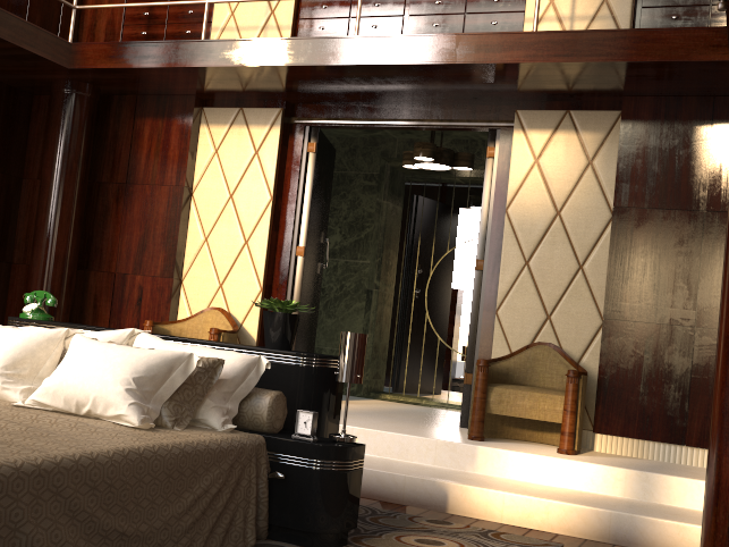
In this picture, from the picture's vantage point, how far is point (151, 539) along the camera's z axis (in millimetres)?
2807

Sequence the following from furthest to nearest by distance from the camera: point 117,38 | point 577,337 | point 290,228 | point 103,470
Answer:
point 117,38
point 290,228
point 577,337
point 103,470

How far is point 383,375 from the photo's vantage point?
804 centimetres

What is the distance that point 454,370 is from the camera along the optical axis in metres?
7.85

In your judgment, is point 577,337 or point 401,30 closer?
point 577,337

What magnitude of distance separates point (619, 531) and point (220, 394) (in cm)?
189

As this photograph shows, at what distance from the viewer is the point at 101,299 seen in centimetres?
666

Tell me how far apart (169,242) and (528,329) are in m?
2.38

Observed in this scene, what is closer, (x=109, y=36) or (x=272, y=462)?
(x=272, y=462)

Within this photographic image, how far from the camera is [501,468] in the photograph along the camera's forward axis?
196 inches

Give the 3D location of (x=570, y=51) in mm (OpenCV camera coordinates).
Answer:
(1017, -1098, 5065)

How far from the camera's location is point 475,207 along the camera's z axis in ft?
26.0

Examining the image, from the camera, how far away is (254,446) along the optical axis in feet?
11.1

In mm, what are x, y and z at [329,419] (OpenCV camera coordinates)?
(-136, 558, 3860)

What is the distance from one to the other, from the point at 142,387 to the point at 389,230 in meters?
4.98

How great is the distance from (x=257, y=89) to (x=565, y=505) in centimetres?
319

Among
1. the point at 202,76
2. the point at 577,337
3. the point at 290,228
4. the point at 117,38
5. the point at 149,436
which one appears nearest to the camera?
the point at 149,436

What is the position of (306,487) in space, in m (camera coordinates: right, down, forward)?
(-0.20, 0.74, 3.47)

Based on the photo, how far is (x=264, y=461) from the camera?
3.46 meters

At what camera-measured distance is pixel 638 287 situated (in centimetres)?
548

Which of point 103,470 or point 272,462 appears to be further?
point 272,462

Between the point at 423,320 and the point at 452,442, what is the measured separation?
293 centimetres

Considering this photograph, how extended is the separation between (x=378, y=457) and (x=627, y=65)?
2.31m
